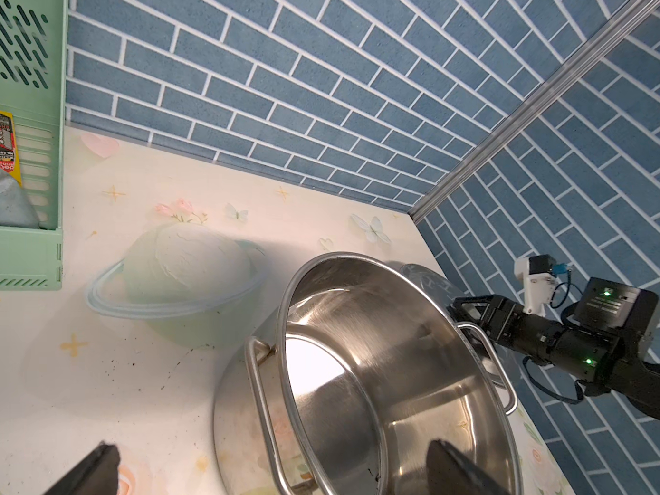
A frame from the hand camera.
- What's the range from the camera to the surface at (132, 358)? A rough figure will do. Tell me briefly.
- Approximately 12 inches.
- I'd like the distance from the camera to the surface at (465, 414). A rough figure will do. Answer in a sentence.
- The depth is 15 inches.
- Am I right that the surface at (620, 431) is closer to the camera than the surface at (484, 377), or not? Write 1 for yes and 0 for no.
- 0
- Need depth of the surface at (515, 5) from the camera. A rough figure will do. Answer in a sentence.
- It's about 25 inches away.
